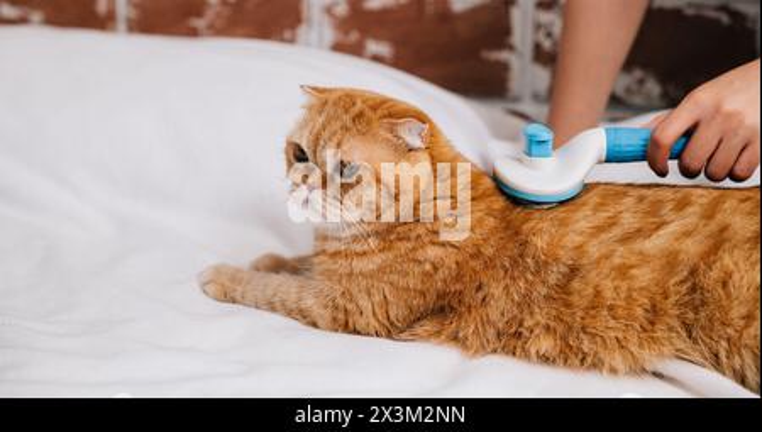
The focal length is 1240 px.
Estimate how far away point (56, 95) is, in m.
1.41
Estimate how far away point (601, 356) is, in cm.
102.5
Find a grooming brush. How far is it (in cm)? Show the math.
Pixel: (568, 161)
Edge pixels: (496, 182), (688, 136)
Span in the image = sqrt((688 - 496)**2 + (182 - 136)**2) = 197 px
Real span ~ 16.5 cm
Depth = focal length * real span / span in the image = 1240 * 16.5 / 197 = 103.9 cm
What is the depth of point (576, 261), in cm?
104.7
